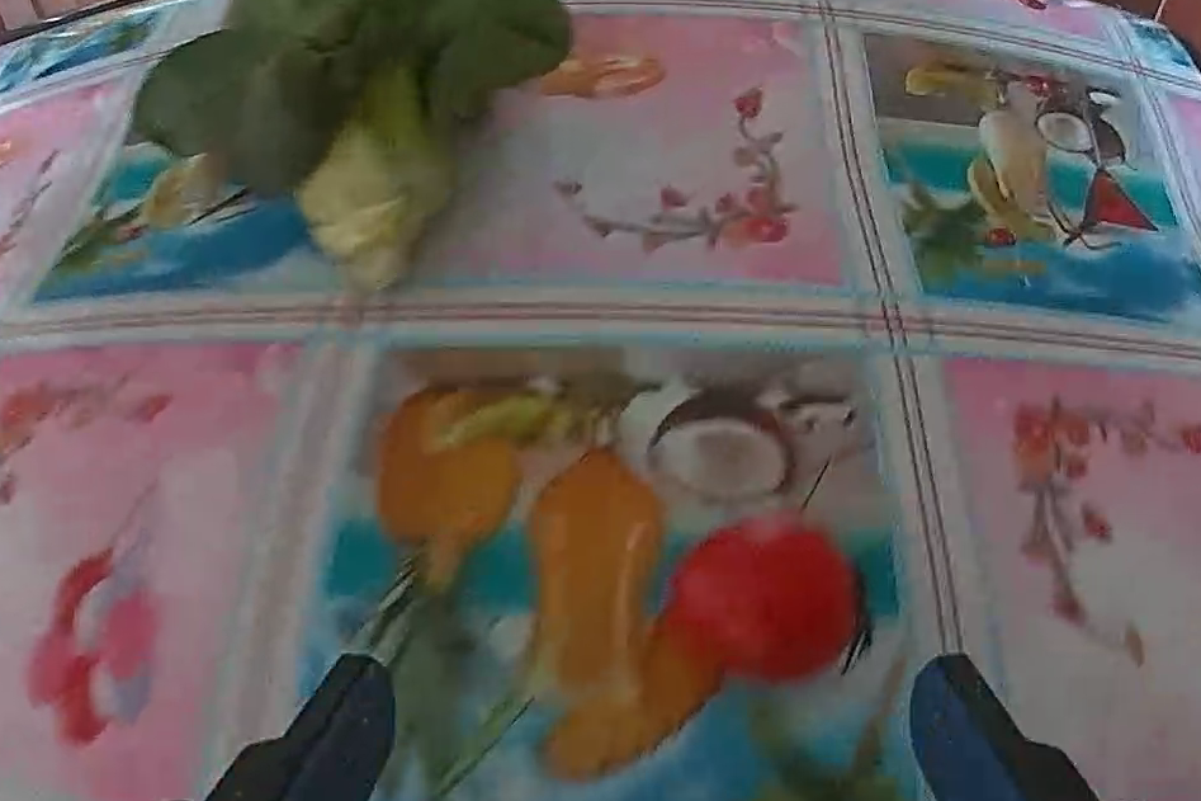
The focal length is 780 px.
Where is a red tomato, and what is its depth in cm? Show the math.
Position in the image: (762, 597)
Opposite edges: (699, 542), (840, 654)
Apparent span = √((840 - 699)² + (654 - 542)²) = 180 px
Actual span ≈ 3.2 cm
Distance from the camera = focal length · actual span / apparent span = 780 · 3.2 / 180 = 13.9 cm
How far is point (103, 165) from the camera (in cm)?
23.1
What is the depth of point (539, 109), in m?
0.236
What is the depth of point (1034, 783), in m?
0.078
